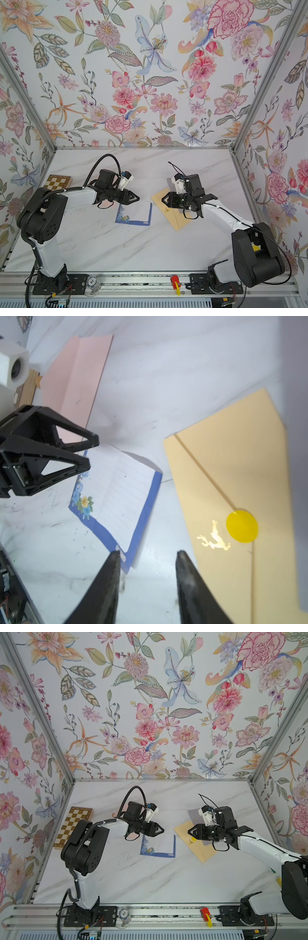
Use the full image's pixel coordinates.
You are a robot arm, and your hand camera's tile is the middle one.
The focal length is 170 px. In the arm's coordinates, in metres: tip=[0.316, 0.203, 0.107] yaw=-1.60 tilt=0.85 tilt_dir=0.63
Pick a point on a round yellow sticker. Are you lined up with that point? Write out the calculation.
Round yellow sticker: at (241, 526)
Where the gripper would land, going straight down: (202, 533)
Offset right in the image ≈ 0.036 m
Offset up in the image ≈ 0.009 m
Image right, in the arm's axes = (cos(yaw), sin(yaw)) = (cos(-1.60), sin(-1.60)) = (-0.029, -1.000)
Image up, in the arm's axes = (-sin(yaw), cos(yaw)) = (1.000, -0.029)
Move = offset right * image right + offset up * image up = 0.036 * (-0.029, -1.000) + 0.009 * (1.000, -0.029) = (0.008, -0.036) m
Goal = tip + move = (0.316, 0.203) + (0.008, -0.036) = (0.324, 0.167) m
Distance to move = sqrt(0.008^2 + (-0.036)^2) = 0.037 m
Lined up (within 0.02 m)? 0.037 >= 0.02, so no
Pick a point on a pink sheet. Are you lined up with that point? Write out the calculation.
Pink sheet: at (79, 388)
Where the gripper would land, going straight down: (202, 533)
Offset right in the image ≈ -0.226 m
Offset up in the image ≈ 0.226 m
Image right, in the arm's axes = (cos(yaw), sin(yaw)) = (cos(-1.60), sin(-1.60)) = (-0.029, -1.000)
Image up, in the arm's axes = (-sin(yaw), cos(yaw)) = (1.000, -0.029)
Move = offset right * image right + offset up * image up = -0.226 * (-0.029, -1.000) + 0.226 * (1.000, -0.029) = (0.233, 0.219) m
Goal = tip + move = (0.316, 0.203) + (0.233, 0.219) = (0.549, 0.422) m
Distance to move = sqrt(0.233^2 + 0.219^2) = 0.320 m
Lined up (within 0.02 m)? 0.320 >= 0.02, so no
